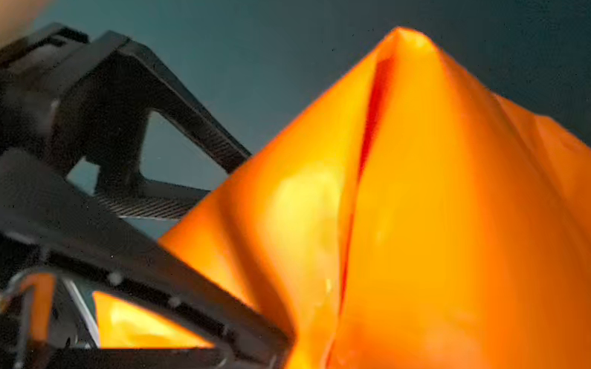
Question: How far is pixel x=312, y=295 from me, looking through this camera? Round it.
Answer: 0.12 metres

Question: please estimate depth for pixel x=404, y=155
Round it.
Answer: 0.11 metres

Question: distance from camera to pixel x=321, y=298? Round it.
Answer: 0.12 metres

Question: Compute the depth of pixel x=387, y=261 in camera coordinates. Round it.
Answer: 0.11 metres

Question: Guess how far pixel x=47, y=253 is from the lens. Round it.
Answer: 0.10 metres

